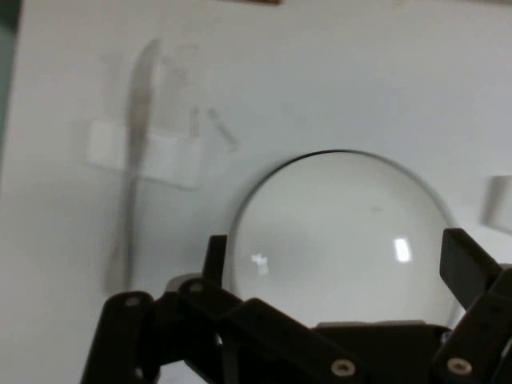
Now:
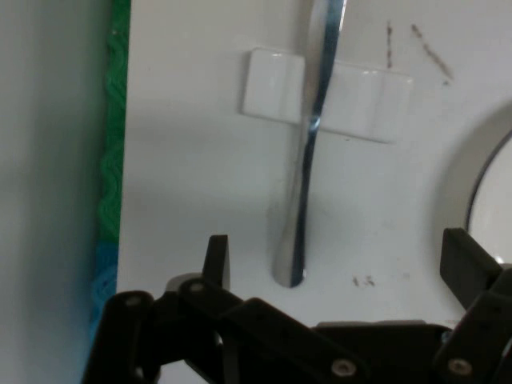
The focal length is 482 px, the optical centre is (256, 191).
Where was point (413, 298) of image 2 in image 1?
hidden
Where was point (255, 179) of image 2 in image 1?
[94, 214]
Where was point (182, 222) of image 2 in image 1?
[36, 246]
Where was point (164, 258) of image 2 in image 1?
[19, 276]
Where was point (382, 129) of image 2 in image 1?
[183, 179]
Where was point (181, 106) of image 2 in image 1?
[42, 157]
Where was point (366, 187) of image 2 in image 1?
[176, 223]
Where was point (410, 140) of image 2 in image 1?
[207, 189]
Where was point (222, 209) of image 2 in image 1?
[68, 237]
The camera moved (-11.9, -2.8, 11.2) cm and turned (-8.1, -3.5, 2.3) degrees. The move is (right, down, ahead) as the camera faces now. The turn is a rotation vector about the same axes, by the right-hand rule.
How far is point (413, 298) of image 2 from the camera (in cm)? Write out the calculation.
In image 1: hidden, so can't triangulate
Depth by eye ≈ 32.6 cm
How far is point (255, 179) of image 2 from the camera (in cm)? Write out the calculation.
In image 1: (94, 214)
Lens distortion: small
Without the rotation = (94, 214) rotated by (8.1, 3.5, -2.3) degrees = (126, 152)
Disparity in x = 126 - 255 = -129 px
Pixels from centre = 126 - 256 = -130 px
Depth = (focal length · move right - pixels from centre · move ahead) / disparity = (482 · (-11.9) - (-130) · 11.2) / (-129) = (-5735.8 - (-1456)) / (-129) = -4279.8 / (-129) = 33.2 cm
